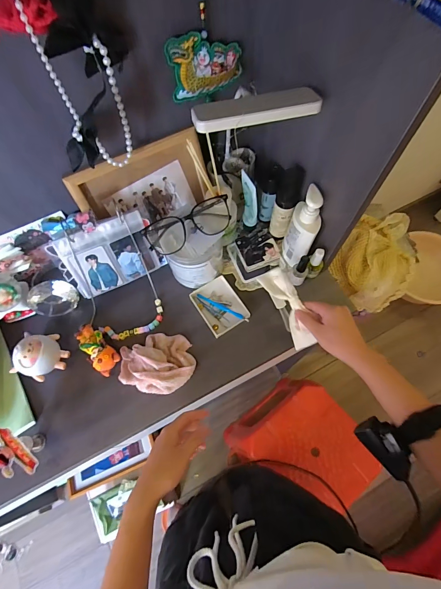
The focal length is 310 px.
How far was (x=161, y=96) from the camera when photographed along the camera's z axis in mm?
446

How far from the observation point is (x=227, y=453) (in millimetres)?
1120

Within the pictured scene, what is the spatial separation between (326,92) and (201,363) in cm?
42.6

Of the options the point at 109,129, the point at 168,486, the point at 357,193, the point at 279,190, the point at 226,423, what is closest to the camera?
the point at 168,486

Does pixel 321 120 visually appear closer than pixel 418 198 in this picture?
Yes

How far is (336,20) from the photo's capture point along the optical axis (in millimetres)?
308

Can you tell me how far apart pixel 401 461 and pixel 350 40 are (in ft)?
1.533

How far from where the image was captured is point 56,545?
1.074 meters

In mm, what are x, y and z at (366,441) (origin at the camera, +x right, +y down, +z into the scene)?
(185, 186, 392)

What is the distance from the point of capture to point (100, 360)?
49.2 centimetres

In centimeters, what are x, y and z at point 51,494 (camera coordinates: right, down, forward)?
(-59.1, 69.6, 107.6)

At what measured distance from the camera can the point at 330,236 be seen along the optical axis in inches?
19.32

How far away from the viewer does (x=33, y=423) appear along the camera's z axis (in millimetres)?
486

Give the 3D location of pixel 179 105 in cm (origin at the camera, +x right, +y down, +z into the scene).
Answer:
(-6.3, -28.6, 46.6)

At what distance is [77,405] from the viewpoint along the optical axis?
50.5cm

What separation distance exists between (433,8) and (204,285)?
0.434 m

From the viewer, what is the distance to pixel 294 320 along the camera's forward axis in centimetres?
49.2

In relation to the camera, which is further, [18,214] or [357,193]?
[18,214]

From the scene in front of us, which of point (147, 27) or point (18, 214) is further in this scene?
point (18, 214)

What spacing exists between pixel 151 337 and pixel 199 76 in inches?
15.71

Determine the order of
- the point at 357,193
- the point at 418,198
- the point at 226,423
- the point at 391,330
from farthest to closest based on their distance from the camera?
the point at 418,198 → the point at 391,330 → the point at 226,423 → the point at 357,193

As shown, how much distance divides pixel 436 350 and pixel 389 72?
1297 millimetres

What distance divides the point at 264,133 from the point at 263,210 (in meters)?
0.131
